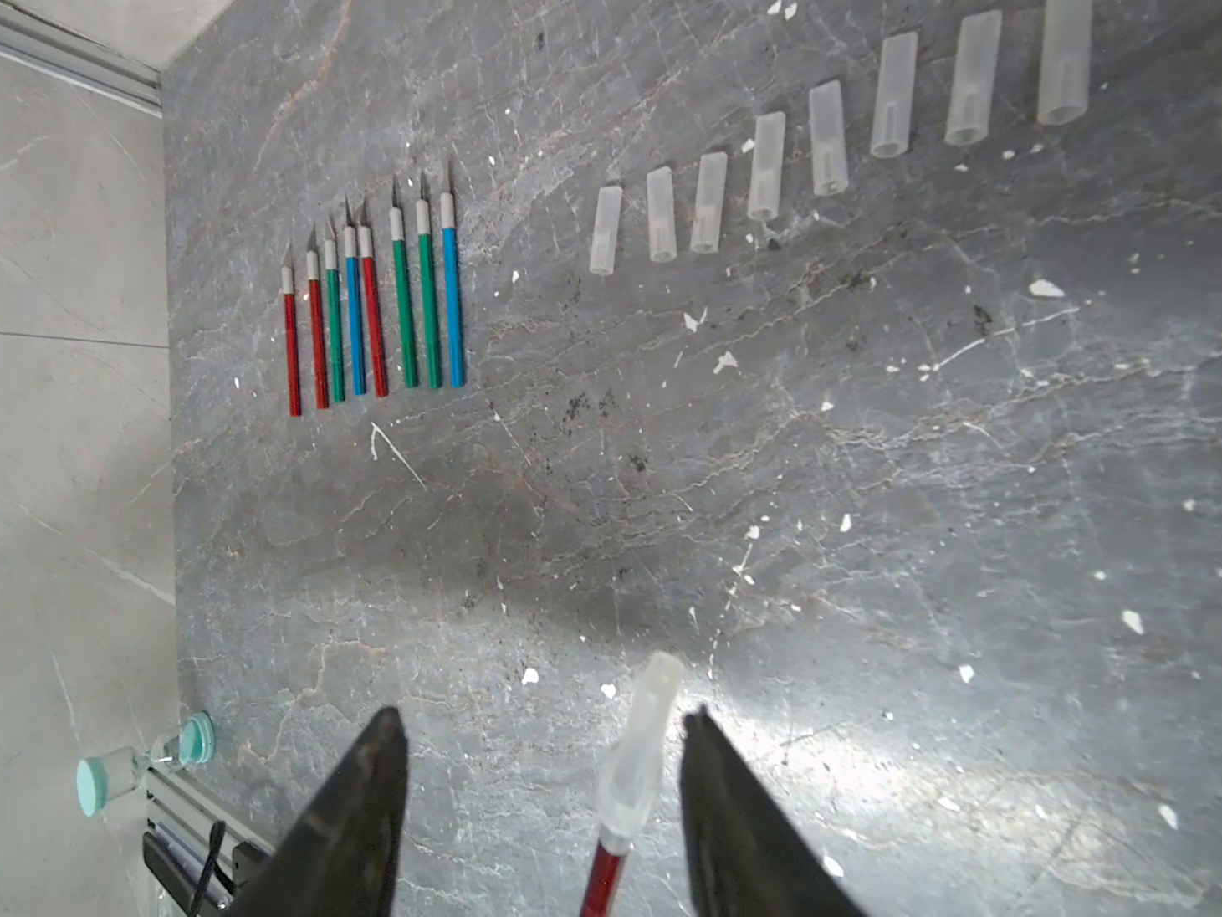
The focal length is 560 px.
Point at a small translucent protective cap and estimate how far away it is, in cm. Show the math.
Pixel: (826, 120)
Edge pixels: (824, 83), (831, 194)
Apparent span = sqrt((831 - 824)^2 + (194 - 83)^2) = 111 px
Real span ≈ 4.4 cm
Depth = focal length * real span / apparent span = 560 * 4.4 / 111 = 22.2 cm
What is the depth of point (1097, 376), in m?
0.19
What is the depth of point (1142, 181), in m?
0.18
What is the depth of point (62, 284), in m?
0.60
